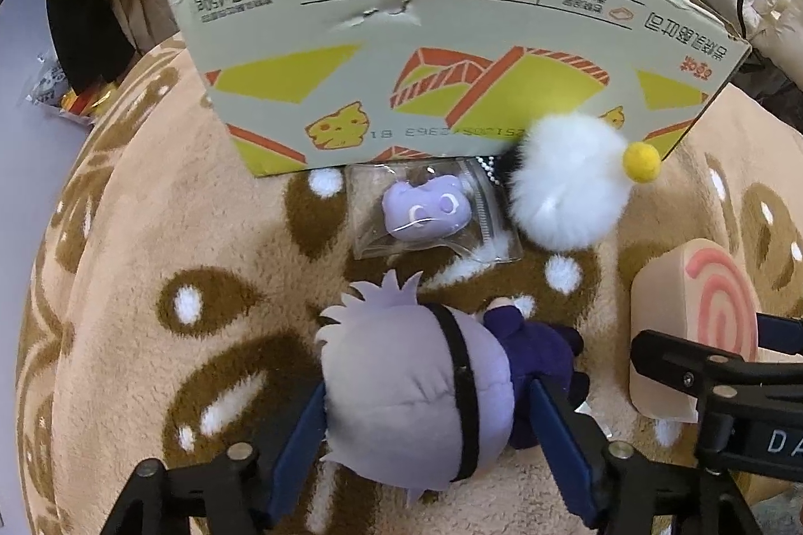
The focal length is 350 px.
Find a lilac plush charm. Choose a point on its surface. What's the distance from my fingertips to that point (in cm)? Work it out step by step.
Where the fingertips would meet: at (429, 381), depth ~ 13.1 cm
Lilac plush charm: at (433, 210), depth ~ 15.0 cm
Ahead = object depth - fingertip depth = 15.0 - 13.1 = 1.9 cm
Right of the fingertips ~ 0.2 cm
Down from the fingertips ~ -7.1 cm
Distance = sqrt(ahead**2 + right**2 + down**2) = sqrt(1.9**2 + 0.2**2 + (-7.1)**2) = 7.4 cm
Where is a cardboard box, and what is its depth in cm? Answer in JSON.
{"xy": [367, 46], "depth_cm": 9.6}
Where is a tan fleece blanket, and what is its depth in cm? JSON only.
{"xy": [184, 278], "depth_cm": 14.0}
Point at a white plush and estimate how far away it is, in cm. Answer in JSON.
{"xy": [570, 185], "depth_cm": 11.9}
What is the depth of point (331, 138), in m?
0.14
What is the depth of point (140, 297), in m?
0.14
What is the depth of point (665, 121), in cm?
13.8
